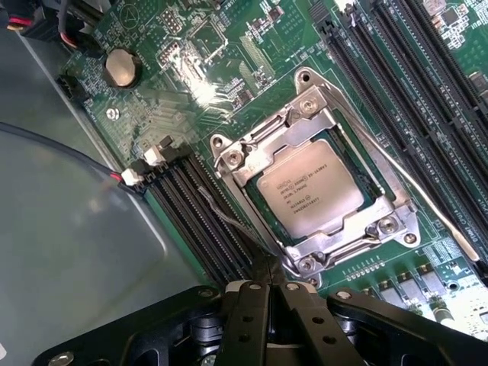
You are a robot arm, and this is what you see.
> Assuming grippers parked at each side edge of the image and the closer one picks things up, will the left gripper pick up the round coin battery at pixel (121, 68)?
yes
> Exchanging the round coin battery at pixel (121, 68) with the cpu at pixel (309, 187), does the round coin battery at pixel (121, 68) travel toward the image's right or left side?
right
